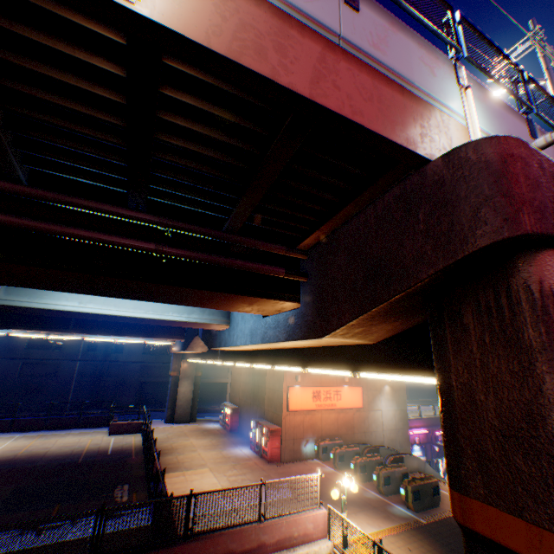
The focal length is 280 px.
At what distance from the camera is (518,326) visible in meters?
3.10

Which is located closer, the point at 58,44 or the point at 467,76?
the point at 58,44

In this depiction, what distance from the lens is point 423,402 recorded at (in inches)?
2156

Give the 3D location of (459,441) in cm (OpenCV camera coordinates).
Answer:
(227, 205, 345)

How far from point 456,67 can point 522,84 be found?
103 inches

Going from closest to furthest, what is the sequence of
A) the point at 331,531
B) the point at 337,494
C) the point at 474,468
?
the point at 474,468 → the point at 337,494 → the point at 331,531

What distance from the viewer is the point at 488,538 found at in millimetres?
3051

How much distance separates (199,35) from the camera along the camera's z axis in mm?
2590

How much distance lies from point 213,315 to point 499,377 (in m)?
9.24

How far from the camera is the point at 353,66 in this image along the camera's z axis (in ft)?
11.9

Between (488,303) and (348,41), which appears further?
(348,41)

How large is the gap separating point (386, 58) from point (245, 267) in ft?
13.3

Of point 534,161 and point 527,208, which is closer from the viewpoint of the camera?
point 527,208

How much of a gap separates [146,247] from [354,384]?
21454 mm

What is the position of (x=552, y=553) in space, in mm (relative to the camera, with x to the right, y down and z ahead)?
(2576, 2584, 2588)

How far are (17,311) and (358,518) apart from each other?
1558cm

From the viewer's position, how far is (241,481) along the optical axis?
1508 cm

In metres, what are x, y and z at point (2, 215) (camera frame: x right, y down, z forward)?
(-4.04, -0.91, 4.07)

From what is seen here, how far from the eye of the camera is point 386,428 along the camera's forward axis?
22.6 metres

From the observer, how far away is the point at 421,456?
94.5ft

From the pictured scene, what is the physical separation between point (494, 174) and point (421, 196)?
831 millimetres

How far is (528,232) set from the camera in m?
2.96

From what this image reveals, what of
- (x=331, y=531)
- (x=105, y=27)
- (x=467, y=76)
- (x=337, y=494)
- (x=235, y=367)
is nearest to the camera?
(x=105, y=27)
